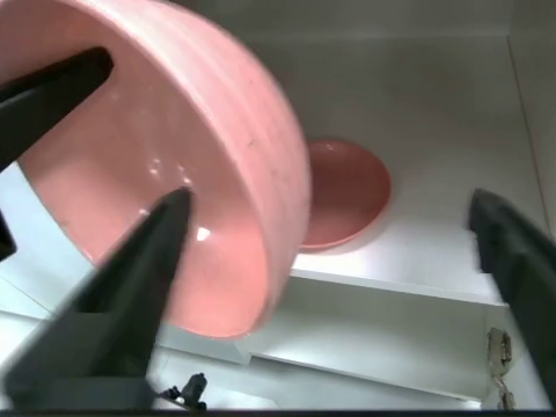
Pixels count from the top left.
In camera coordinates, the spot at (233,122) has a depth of 103 millimeters.
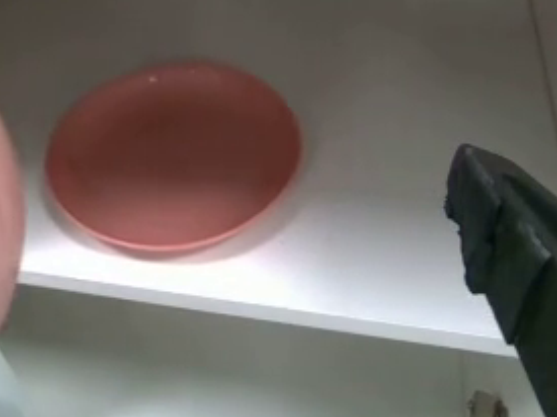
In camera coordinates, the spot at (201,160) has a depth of 410 millimeters.
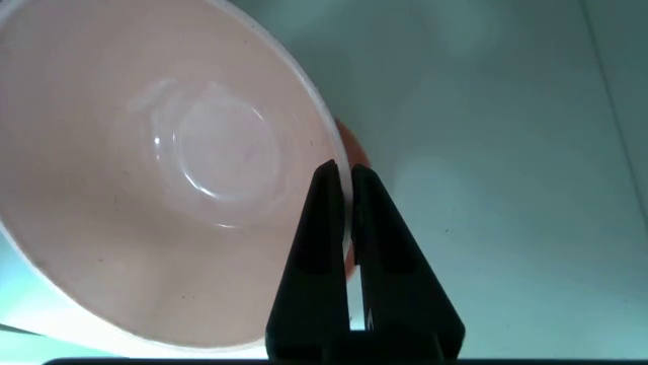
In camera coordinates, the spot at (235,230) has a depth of 175 millimeters.
